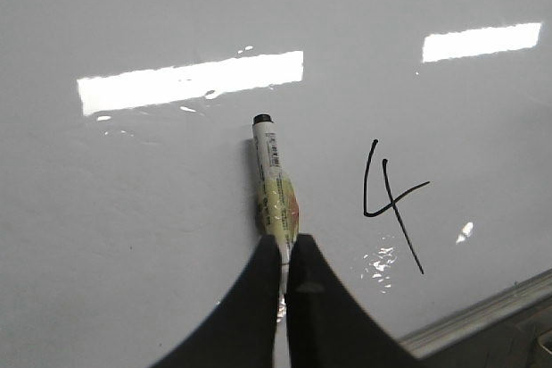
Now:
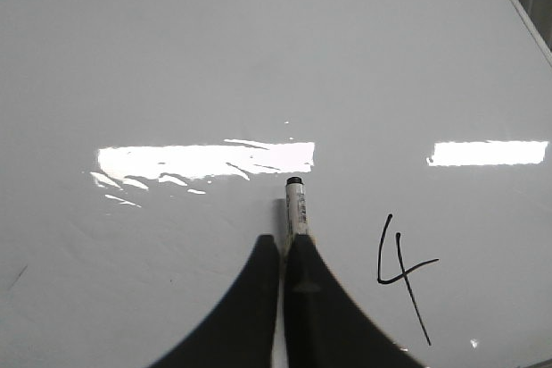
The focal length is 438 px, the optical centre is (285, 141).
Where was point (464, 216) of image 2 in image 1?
[456, 130]
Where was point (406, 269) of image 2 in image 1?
[394, 197]
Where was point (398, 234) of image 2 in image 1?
[384, 160]
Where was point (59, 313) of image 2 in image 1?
[5, 303]
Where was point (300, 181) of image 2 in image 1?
[268, 119]
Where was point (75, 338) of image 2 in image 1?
[28, 328]
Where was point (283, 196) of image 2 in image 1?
[251, 137]
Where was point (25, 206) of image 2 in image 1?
out of view
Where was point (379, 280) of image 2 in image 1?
[365, 214]
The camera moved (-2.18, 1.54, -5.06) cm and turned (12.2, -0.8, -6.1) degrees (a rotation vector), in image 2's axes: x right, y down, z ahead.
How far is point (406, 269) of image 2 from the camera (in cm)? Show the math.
In image 1: (394, 197)
Lens distortion: small
Without the rotation = (394, 197) rotated by (-12.2, 0.8, 6.1) degrees = (395, 309)
Disparity in y = 309 - 269 = 40 px
Pixels from centre = 309 - 141 = 168 px
Depth = (focal length × move down - pixels from centre × move ahead) / disparity = (438 × 1.54 - 168 × (-5.06)) / 40 = (674.52 - (-850.08)) / 40 = 1524.6 / 40 = 38.1 cm
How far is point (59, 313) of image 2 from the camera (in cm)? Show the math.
In image 1: (5, 303)
Lens distortion: small
Without the rotation = (5, 303) rotated by (-12.2, 0.8, 6.1) degrees = (-37, 382)
Disparity in x = -37 - 59 = -96 px
Pixels from centre = -37 - 285 = -322 px
Depth = (focal length × move right - pixels from centre × move ahead) / disparity = (438 × (-2.18) - (-322) × (-5.06)) / (-96) = (-954.84 - 1629.32) / (-96) = -2584.16 / (-96) = 26.9 cm
